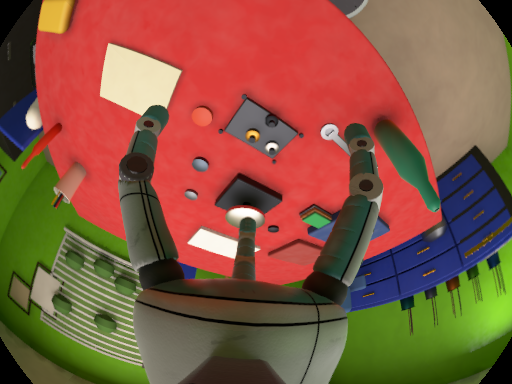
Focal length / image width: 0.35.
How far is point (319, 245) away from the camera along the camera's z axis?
78.8 centimetres

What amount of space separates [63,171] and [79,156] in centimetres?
27.9

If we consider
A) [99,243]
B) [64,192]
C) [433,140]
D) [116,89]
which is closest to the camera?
[116,89]

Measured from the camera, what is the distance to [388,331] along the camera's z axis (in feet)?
4.92

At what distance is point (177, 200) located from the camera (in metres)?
0.58

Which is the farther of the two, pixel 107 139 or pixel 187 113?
pixel 107 139

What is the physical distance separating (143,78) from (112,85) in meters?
0.10

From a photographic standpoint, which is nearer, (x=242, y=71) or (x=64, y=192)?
(x=242, y=71)

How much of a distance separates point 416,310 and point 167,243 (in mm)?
3081

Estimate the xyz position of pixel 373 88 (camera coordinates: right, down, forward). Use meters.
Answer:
(0.231, -0.204, 0.253)

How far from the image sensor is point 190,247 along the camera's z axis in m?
0.92

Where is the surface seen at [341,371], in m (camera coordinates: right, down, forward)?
(1.438, 3.020, 1.611)

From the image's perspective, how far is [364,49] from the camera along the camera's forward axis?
19.9 centimetres

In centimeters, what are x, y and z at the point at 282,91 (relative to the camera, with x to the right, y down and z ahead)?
(4.9, -18.7, 29.1)

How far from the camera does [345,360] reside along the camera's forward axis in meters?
1.71

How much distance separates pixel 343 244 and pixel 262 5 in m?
0.33

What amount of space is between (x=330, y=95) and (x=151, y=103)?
367 millimetres

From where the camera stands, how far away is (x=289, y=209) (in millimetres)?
572

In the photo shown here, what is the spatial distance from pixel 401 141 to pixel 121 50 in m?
0.56

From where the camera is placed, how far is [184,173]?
1.551 feet

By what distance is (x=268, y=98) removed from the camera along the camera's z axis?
11.97 inches

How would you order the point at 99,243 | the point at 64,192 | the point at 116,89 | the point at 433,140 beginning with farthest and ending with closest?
the point at 99,243 > the point at 433,140 > the point at 64,192 > the point at 116,89

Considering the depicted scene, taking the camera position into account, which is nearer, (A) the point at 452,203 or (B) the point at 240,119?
(B) the point at 240,119
